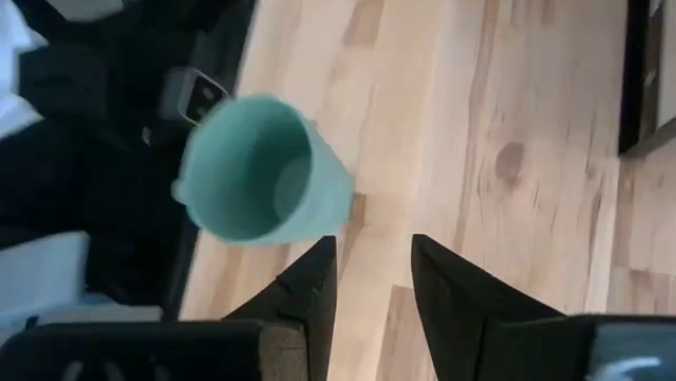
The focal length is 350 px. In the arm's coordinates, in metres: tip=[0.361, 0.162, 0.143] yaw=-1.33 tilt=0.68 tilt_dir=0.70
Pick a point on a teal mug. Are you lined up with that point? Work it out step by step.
Teal mug: pixel (259, 168)
Where the gripper would land if lowered vertically: (430, 265)
Offset right in the picture ≈ -0.119 m
Offset up in the picture ≈ 0.072 m
Picture right, in the arm's axes = (cos(yaw), sin(yaw)) = (cos(-1.33), sin(-1.33)) = (0.238, -0.971)
Picture up, in the arm's axes = (-sin(yaw), cos(yaw)) = (0.971, 0.238)
Move = offset right × picture right + offset up × picture up = -0.119 × (0.238, -0.971) + 0.072 × (0.971, 0.238) = (0.042, 0.133) m
Goal = tip + move = (0.361, 0.162) + (0.042, 0.133) = (0.403, 0.295) m
Length of the move = √(0.042² + 0.133²) = 0.139 m
Lined up (within 0.02 m)? 0.139 ≥ 0.02, so no
